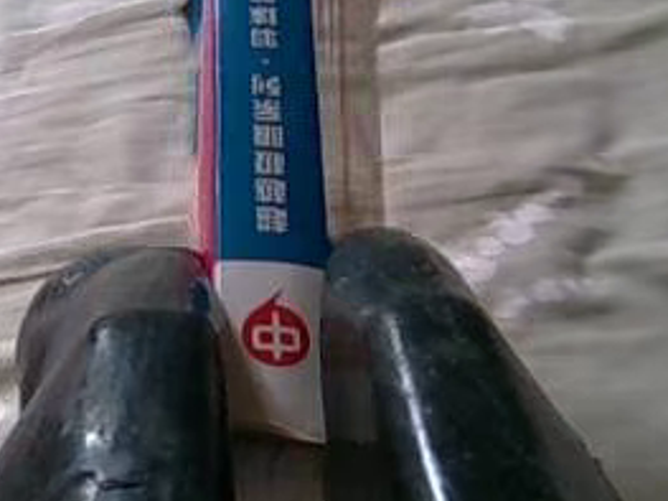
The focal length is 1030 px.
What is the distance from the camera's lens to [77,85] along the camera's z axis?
1.657 ft

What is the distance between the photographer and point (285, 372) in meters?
0.09

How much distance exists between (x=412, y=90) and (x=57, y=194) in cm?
16.7

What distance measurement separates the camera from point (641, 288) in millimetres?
361

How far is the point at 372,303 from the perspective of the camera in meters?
0.08

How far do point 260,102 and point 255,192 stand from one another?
0.01 metres

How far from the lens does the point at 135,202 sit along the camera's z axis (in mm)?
446

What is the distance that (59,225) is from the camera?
1.467 feet

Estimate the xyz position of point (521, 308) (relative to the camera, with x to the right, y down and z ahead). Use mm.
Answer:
(64, 21, 367)

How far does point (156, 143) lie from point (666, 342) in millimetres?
240

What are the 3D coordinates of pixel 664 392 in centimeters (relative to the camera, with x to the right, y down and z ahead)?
(10.3, 4.5, 33.3)

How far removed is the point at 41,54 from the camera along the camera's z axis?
52.8 cm

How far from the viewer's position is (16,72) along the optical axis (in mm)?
522

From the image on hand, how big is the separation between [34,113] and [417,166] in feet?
0.66

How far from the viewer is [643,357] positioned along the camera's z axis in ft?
1.13

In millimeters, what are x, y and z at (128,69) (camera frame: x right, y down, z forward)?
(-105, -90, 503)
